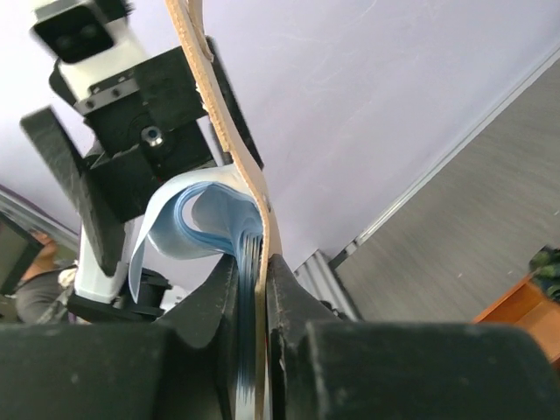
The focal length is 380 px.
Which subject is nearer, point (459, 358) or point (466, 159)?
point (459, 358)

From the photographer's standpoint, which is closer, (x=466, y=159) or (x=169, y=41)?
(x=169, y=41)

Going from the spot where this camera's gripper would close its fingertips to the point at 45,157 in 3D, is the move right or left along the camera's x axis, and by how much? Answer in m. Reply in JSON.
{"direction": "left", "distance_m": 0.145}

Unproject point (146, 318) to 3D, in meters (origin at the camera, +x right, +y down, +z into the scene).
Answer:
(-0.189, 0.154, 0.523)

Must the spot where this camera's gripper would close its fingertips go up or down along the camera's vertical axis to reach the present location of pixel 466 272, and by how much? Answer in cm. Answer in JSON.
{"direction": "down", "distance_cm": 7.3}

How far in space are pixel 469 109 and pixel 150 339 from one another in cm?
90.5

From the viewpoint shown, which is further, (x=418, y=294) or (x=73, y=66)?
(x=418, y=294)

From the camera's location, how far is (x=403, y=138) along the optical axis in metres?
0.814

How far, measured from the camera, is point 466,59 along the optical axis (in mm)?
765

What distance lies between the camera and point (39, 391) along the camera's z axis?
2.9 centimetres

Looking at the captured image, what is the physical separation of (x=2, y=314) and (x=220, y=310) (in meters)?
4.652

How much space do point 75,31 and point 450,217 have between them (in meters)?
0.611

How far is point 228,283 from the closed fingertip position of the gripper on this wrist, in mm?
43

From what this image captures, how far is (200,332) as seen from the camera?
0.070 m

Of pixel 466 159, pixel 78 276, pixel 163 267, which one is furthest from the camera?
pixel 163 267

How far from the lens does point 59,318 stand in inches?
25.92

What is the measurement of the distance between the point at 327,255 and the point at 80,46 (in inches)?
28.93

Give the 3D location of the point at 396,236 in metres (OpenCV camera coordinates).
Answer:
(0.220, 0.051, 0.729)

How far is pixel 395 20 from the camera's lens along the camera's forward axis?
70.5cm

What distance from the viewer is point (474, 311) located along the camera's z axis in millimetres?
528

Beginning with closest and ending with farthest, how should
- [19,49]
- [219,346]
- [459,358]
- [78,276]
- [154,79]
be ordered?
[459,358] → [219,346] → [154,79] → [78,276] → [19,49]

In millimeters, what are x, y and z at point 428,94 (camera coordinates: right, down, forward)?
(299, -232, 782)

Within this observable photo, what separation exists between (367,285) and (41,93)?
0.675 m

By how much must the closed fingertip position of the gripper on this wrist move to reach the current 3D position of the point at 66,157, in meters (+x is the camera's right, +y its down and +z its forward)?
(-0.131, -0.055, 0.095)

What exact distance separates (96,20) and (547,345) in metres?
0.540

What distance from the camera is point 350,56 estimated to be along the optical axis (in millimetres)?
718

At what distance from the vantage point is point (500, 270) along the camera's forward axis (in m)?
0.537
